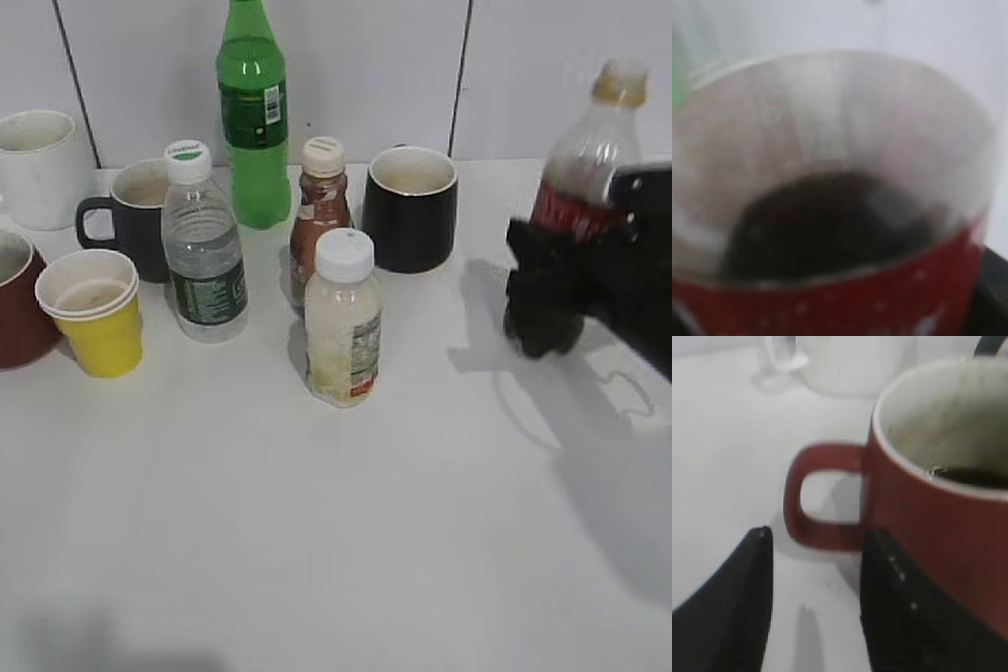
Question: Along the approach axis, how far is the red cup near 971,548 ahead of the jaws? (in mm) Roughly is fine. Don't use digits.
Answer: Fifteen millimetres

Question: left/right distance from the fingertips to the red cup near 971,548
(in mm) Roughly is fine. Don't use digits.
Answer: Right: forty-seven millimetres

